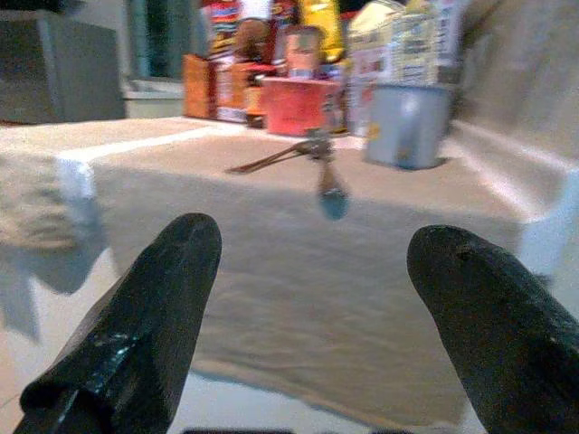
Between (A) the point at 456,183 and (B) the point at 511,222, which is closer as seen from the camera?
(B) the point at 511,222

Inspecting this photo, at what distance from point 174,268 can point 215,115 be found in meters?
0.690

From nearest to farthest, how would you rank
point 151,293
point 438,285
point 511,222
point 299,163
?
1. point 151,293
2. point 438,285
3. point 511,222
4. point 299,163

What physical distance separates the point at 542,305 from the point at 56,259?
1.325 ft

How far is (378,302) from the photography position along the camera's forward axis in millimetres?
258

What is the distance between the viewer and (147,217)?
301mm

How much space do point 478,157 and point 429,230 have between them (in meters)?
0.346

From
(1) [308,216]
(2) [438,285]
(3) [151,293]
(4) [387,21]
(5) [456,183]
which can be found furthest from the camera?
(4) [387,21]

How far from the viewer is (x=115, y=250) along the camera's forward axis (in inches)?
12.83

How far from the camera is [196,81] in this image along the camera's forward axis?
0.714 meters

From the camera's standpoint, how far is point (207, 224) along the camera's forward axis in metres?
0.092

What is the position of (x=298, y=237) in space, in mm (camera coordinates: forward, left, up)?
(261, -6, -19)

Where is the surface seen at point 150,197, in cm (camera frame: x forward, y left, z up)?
(29.3, 11.3, 1.1)

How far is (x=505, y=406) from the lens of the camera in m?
0.067

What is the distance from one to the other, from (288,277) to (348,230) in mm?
62

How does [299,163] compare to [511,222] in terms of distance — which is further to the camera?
[299,163]

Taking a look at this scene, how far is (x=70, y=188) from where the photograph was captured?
31.3 cm

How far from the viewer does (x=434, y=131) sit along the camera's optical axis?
343 mm

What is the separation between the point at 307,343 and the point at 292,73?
1.337 feet

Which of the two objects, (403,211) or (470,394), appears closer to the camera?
(470,394)

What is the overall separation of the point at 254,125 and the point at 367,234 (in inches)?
17.52

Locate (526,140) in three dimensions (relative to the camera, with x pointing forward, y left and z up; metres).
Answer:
(0.299, -0.194, 0.058)

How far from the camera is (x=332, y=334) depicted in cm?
28.1
